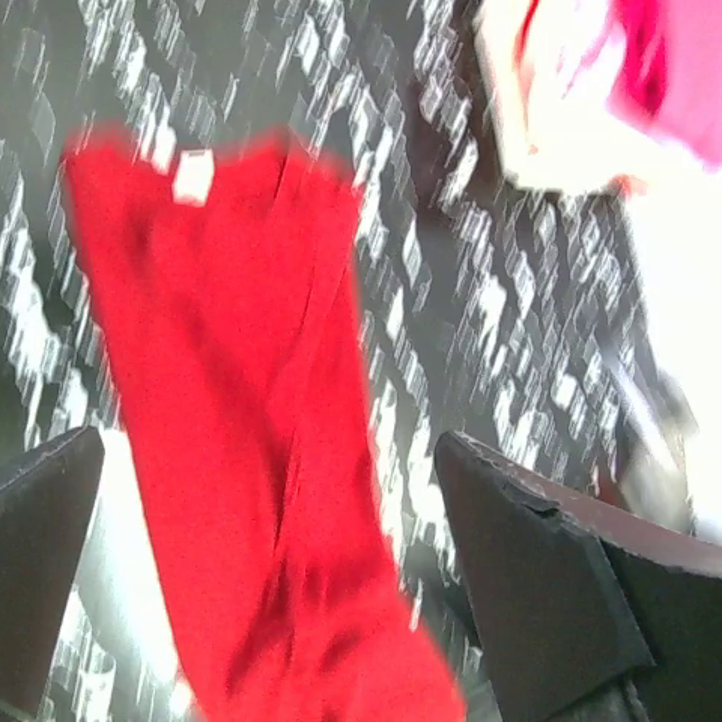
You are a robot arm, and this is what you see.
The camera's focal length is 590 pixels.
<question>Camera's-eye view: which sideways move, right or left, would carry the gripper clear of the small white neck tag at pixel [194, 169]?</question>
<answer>right</answer>
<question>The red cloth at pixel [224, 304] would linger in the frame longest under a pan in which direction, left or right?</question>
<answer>left</answer>
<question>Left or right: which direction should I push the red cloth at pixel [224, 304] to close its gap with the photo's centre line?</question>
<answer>right</answer>
